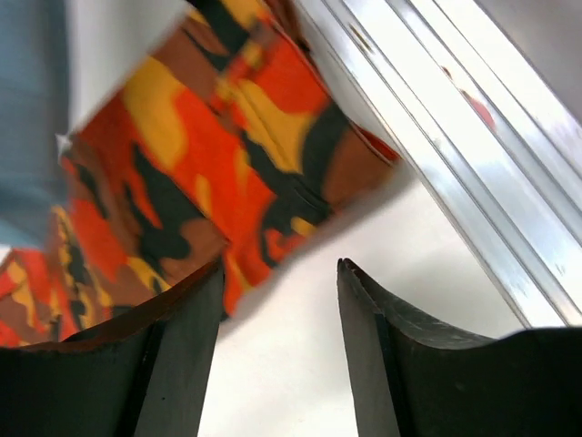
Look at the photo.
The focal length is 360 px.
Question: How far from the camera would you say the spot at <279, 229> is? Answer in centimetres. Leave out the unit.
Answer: 22.8

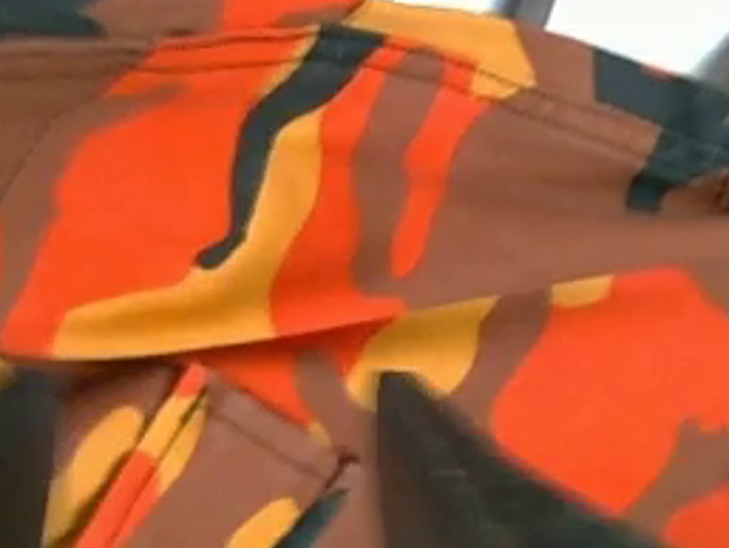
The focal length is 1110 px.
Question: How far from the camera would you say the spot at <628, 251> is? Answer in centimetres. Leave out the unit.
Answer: 30.3

